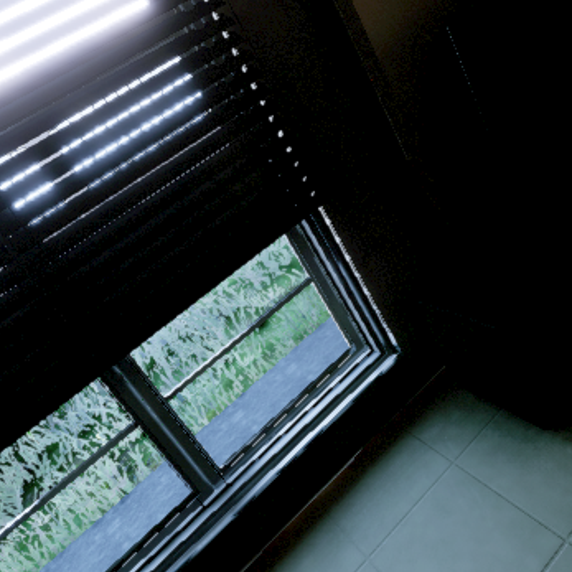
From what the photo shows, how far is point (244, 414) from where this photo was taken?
3.83 m

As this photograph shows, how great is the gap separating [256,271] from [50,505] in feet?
9.11

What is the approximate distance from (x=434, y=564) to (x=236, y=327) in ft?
9.55

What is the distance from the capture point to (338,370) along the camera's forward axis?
8.05 ft

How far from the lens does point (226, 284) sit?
5.89m

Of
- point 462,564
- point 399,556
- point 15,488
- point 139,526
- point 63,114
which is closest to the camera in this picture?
point 63,114

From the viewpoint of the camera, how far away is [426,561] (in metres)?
2.04

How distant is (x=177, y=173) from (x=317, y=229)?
643 mm

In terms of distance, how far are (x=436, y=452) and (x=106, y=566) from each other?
2.18 m

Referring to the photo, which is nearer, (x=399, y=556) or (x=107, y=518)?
(x=399, y=556)

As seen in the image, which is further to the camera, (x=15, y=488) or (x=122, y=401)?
(x=15, y=488)

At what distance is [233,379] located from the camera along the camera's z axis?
415 cm

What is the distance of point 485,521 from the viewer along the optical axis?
80.0 inches

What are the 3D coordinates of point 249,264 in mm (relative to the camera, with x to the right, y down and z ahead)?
(-406, -280, 5912)

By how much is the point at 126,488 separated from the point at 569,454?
9.45ft

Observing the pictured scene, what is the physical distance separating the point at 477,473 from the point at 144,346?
3700 mm

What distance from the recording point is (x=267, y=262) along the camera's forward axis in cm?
544

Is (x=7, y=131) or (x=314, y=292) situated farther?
(x=314, y=292)

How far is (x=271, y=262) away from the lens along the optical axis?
545 cm

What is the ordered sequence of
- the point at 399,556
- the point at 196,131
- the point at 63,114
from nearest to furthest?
the point at 63,114 → the point at 196,131 → the point at 399,556

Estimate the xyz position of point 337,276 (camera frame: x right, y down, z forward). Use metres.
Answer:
(0.22, -0.06, 2.27)

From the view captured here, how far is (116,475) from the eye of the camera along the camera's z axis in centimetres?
384

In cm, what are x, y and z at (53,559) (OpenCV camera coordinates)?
(-148, 171, 365)
